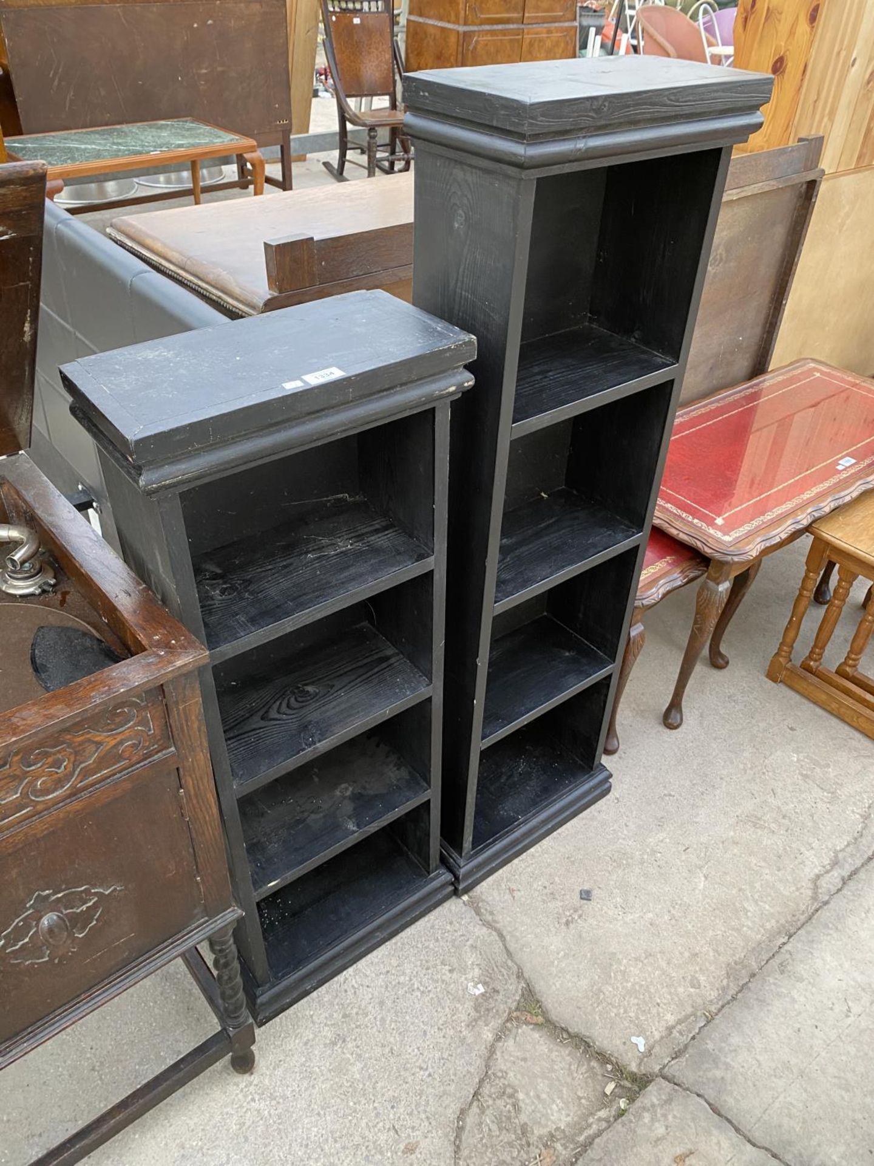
Q: How far is the wooden table top at pixel [247, 224] beyond the black bookshelf top at pixel [264, 382] as seen from the camera, in meters? Reply in plain English.
A: I'd say 0.96 m.
Q: Less than 2 m from the camera: is that where the spot at [615, 297] is? Yes or no?
A: yes
Q: How far away from the viewer does the spot at [280, 742] sit, in meters? Reply in plain English.
A: Estimated at 1.48 m.
Q: What's the range from the camera to the spot at [674, 791], in meters? Reply in plain English.
A: Around 1.99 m.
Q: Depth of the spot at [561, 215] from the viewer, in meters? Reply in plain English.
A: Looks like 1.53 m.
